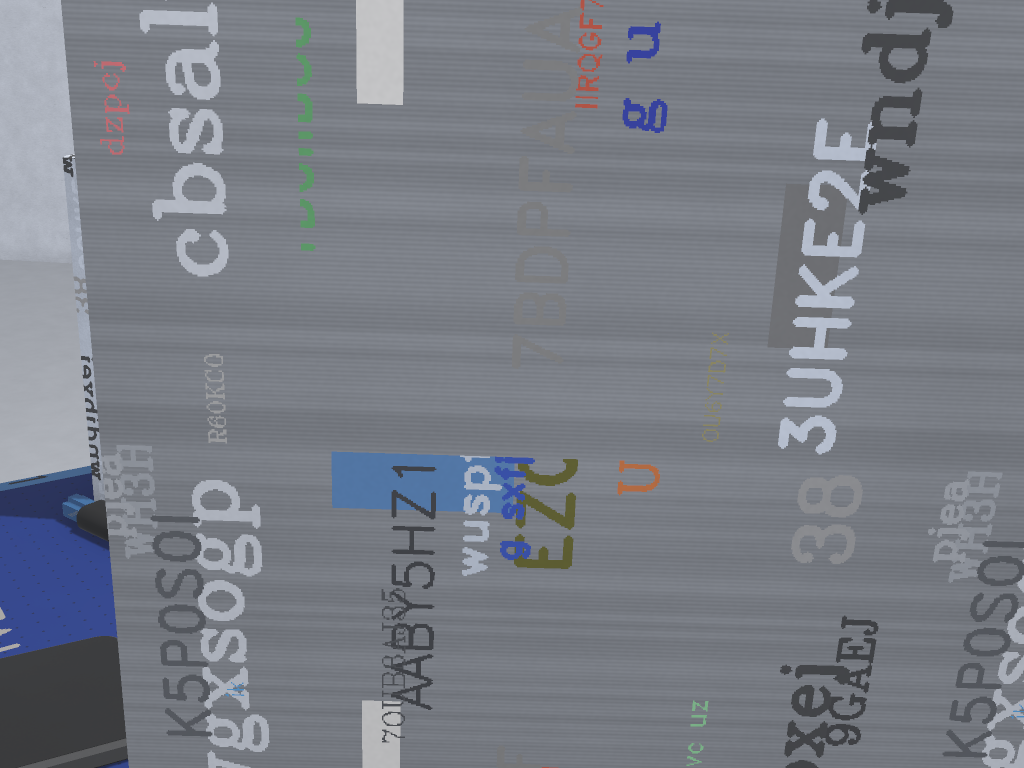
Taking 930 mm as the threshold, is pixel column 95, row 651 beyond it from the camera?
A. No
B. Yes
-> A
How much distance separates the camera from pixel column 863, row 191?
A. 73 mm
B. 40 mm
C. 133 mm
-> C
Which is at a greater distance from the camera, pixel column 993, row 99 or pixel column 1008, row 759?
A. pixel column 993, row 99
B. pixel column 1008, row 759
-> B
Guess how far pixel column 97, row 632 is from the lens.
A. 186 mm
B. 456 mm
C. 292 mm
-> B
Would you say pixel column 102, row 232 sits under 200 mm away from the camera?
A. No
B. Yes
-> B
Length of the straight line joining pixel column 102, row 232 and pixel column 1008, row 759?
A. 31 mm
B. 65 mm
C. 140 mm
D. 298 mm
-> C
